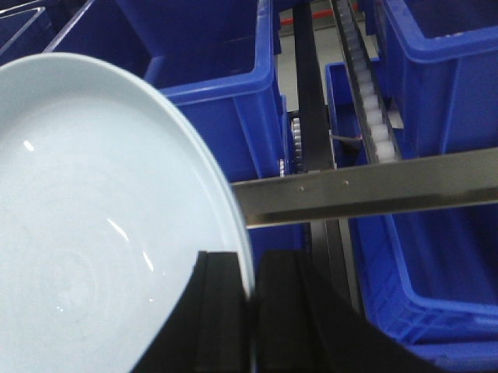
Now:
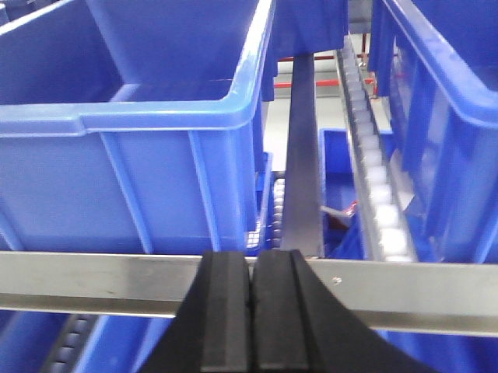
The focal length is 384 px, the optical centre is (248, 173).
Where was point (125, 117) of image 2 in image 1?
[190, 95]
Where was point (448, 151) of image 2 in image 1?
[411, 81]
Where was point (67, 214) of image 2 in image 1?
hidden
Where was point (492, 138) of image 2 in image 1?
[434, 69]
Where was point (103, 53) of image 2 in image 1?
[131, 34]
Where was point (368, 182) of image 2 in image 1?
[364, 109]
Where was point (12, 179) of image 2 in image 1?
hidden
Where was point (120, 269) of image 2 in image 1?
hidden
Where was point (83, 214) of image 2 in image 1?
hidden
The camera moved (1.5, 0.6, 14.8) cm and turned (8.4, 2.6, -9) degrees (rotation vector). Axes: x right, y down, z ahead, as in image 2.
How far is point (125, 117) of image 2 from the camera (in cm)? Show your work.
In image 1: (190, 95)
Lens distortion: small
Corrected for the turn = (190, 95) rotated by (-8.4, -2.6, 9) degrees = (182, 142)
Parallax in x = 182 - 125 = 57 px
Pixels from centre = 182 - 248 = -66 px
Depth = (focal length * move right - pixels from centre * move ahead) / parallax = (384 * 1.5 - (-66) * 14.8) / 57 = (576 - (-976.8)) / 57 = 1552.8 / 57 = 27.2 cm
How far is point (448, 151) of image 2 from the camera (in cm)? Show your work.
In image 1: (411, 81)
Lens distortion: small
Corrected for the turn = (411, 81) rotated by (-8.4, -2.6, 9) degrees = (396, 164)
Parallax in x = 396 - 448 = -52 px
Pixels from centre = 396 - 248 = 148 px
Depth = (focal length * move right - pixels from centre * move ahead) / parallax = (384 * 1.5 - 148 * 14.8) / (-52) = (576 - 2190.4) / (-52) = -1614.4 / (-52) = 31.0 cm
